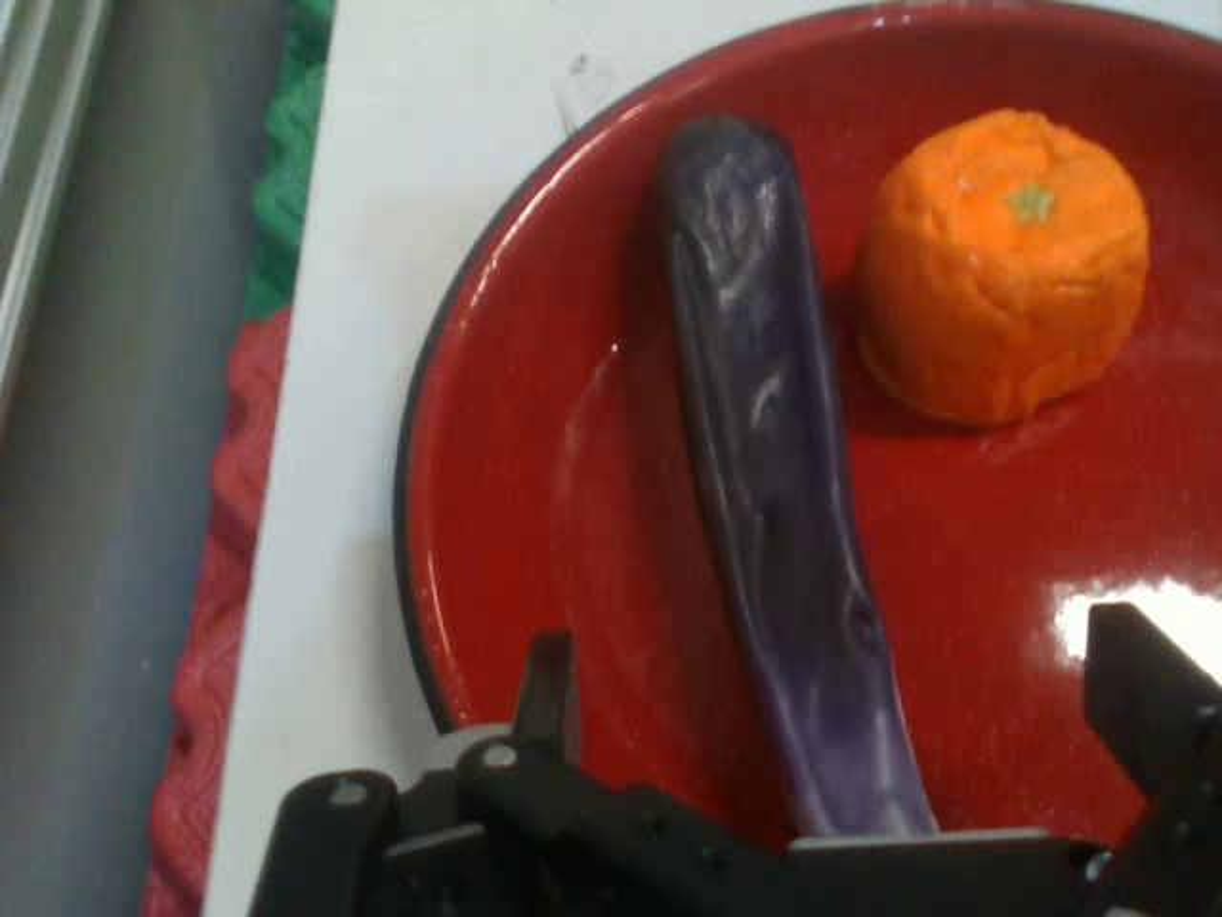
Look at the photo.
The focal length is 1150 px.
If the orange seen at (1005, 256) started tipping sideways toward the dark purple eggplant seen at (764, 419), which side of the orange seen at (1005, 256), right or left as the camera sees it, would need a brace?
left
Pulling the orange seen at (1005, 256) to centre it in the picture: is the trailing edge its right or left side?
right
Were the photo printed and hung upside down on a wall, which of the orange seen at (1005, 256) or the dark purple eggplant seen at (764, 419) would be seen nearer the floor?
the orange
